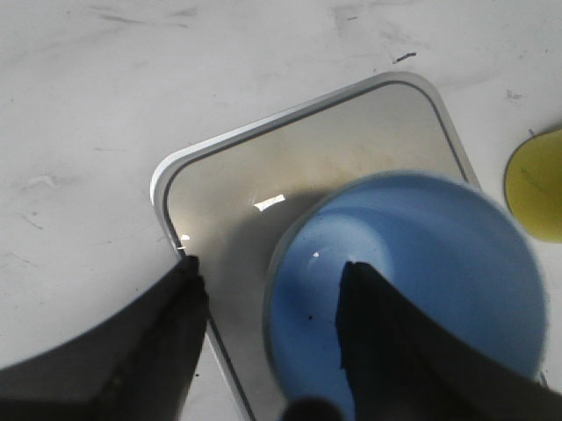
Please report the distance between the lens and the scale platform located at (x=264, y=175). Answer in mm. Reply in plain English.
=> The scale platform located at (x=264, y=175) is at a depth of 189 millimetres.
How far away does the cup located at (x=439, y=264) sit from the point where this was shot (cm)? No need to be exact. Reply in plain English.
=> From where the picture was taken, the cup located at (x=439, y=264) is about 15 centimetres away.
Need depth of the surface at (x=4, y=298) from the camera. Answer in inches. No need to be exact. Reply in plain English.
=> The estimated depth of the surface at (x=4, y=298) from the camera is 8 inches.
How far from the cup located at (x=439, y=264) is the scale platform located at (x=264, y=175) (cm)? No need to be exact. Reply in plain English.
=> Measured point to point, the scale platform located at (x=264, y=175) and the cup located at (x=439, y=264) are 8 centimetres apart.
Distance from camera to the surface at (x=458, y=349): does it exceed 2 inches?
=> yep
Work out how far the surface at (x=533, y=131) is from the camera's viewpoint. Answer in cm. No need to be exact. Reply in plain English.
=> The z-distance from the camera to the surface at (x=533, y=131) is 25 centimetres.
